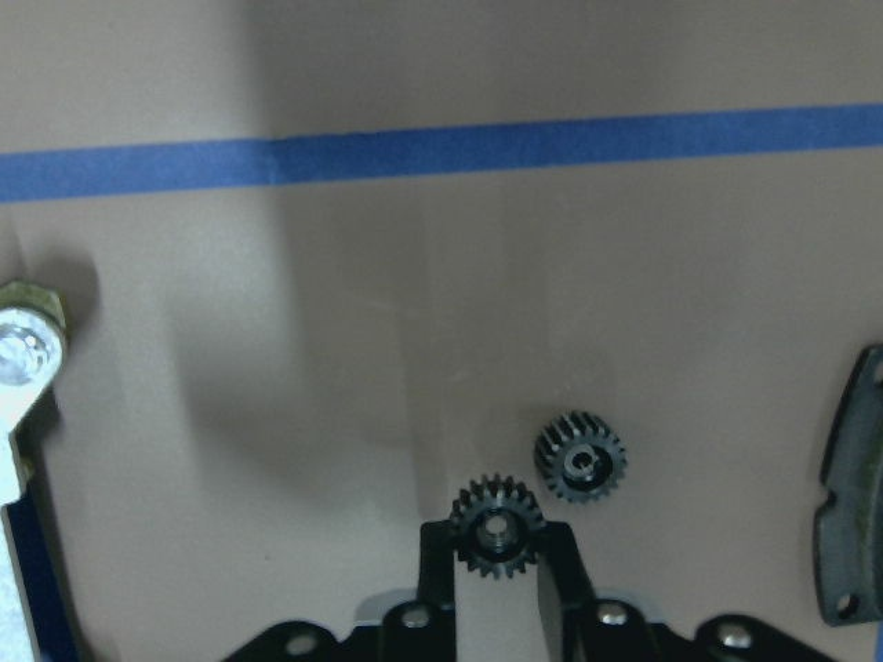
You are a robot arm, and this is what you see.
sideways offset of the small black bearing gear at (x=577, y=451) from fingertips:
2.0 centimetres to the right
